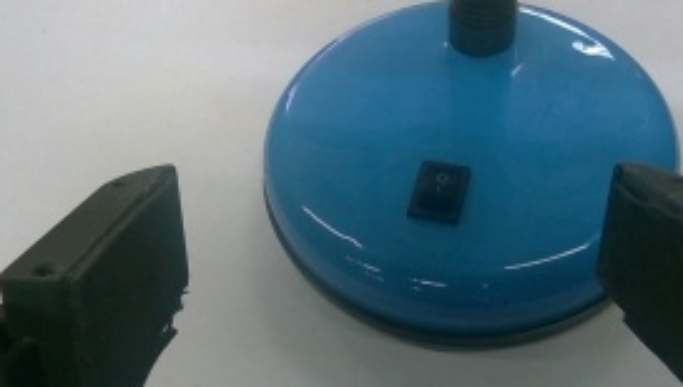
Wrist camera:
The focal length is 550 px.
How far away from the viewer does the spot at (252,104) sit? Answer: 9.2 inches
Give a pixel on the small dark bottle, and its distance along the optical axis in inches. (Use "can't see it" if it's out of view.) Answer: can't see it
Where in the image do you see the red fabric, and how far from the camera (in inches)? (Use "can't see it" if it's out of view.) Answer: can't see it
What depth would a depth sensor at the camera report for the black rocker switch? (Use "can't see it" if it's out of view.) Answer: 6.5 inches
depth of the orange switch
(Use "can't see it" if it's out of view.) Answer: can't see it
